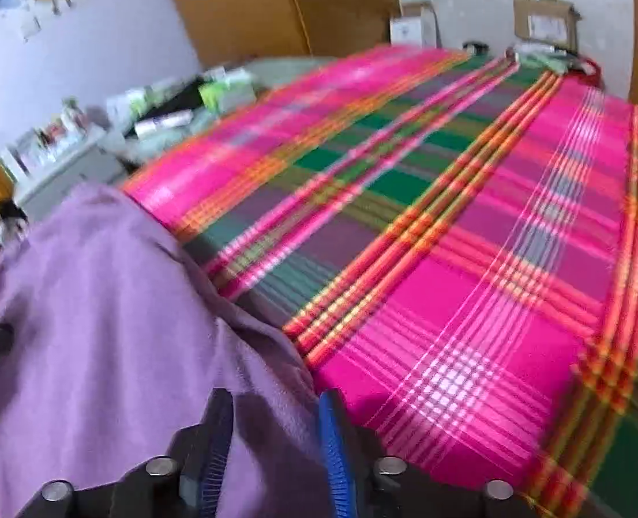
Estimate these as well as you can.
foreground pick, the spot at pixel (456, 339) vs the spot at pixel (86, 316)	The spot at pixel (456, 339)
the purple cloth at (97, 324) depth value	16.9 centimeters
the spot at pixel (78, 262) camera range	22.1 centimeters
